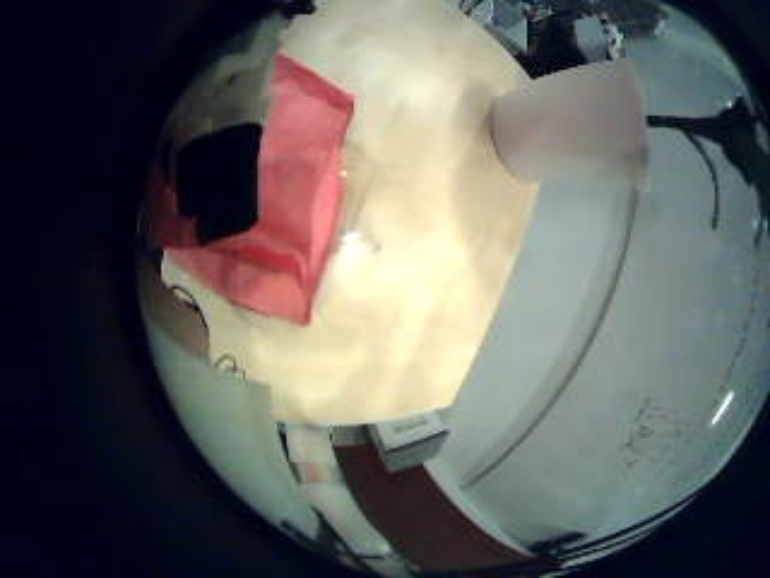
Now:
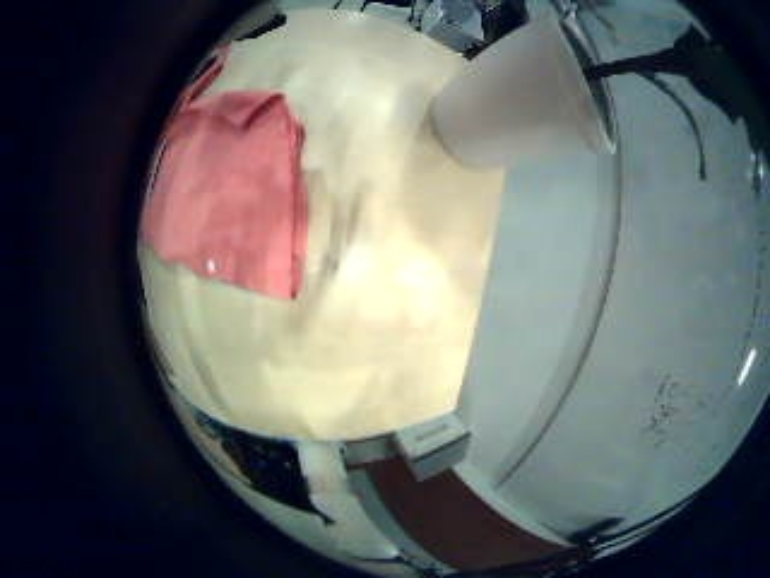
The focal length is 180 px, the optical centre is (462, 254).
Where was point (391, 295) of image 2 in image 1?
[420, 282]
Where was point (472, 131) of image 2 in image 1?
[532, 141]
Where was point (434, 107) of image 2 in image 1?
[495, 108]
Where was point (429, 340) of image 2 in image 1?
[443, 333]
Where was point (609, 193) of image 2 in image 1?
[623, 222]
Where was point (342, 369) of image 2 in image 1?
[353, 352]
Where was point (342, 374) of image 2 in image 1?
[351, 357]
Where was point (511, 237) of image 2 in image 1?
[521, 246]
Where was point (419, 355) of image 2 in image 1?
[431, 347]
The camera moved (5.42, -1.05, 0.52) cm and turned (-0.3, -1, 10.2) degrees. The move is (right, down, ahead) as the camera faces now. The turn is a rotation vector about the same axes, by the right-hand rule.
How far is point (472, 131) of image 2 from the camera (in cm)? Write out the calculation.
In image 1: (532, 141)
Lens distortion: too large to triangulate
Depth by eye ≈ 19.3 cm
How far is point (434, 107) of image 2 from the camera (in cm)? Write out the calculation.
In image 1: (495, 108)
Lens distortion: too large to triangulate
Depth by eye ≈ 21.7 cm
